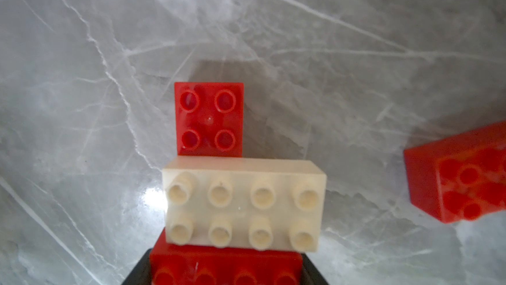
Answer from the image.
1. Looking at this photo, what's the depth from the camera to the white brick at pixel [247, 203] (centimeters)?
The white brick at pixel [247, 203] sits about 7.8 centimetres away.
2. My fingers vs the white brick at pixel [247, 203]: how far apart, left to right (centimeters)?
Something like 0.7 centimetres to the right.
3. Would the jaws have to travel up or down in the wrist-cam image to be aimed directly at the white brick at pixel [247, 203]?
Direction: up.
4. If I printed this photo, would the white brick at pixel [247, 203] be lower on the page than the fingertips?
No.
